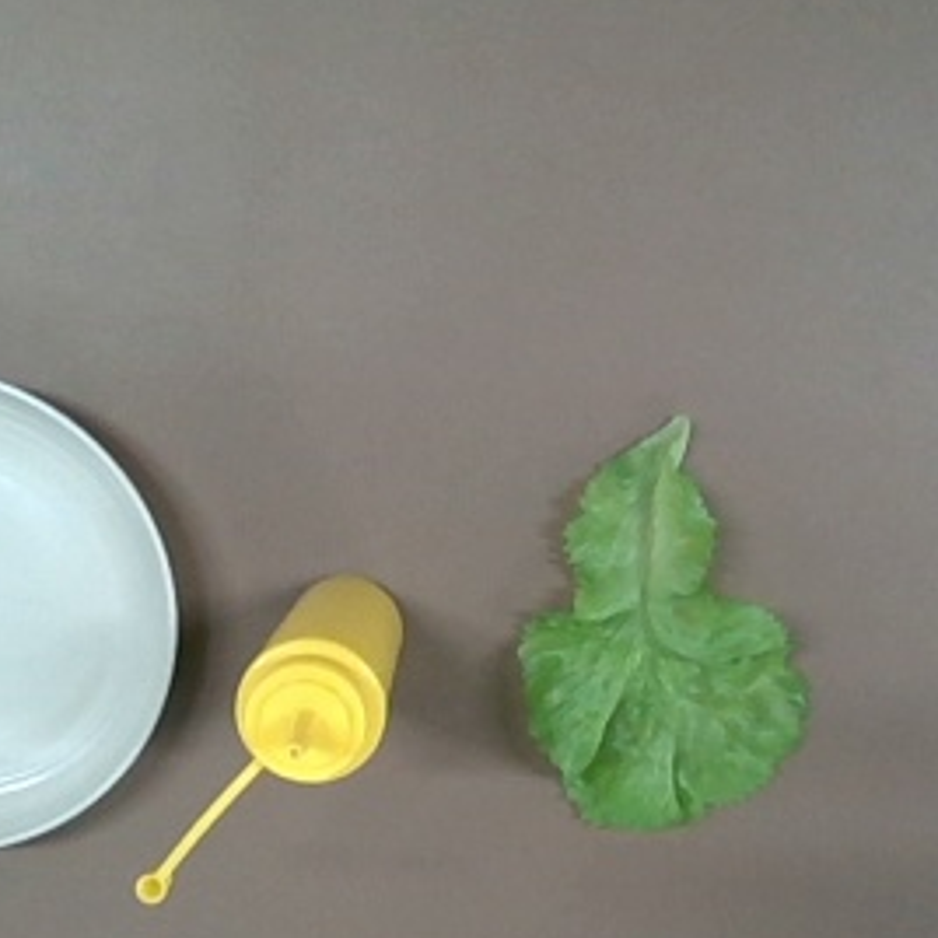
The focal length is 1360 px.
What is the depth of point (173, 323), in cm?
54.5
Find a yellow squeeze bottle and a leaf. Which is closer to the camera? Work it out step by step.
Yellow squeeze bottle: at (313, 691), depth: about 41.9 cm
Leaf: at (663, 684), depth: about 56.0 cm
Comparison: 41.9 < 56.0
Closer to the camera: yellow squeeze bottle
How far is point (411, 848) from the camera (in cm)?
58.6
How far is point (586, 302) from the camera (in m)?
0.546
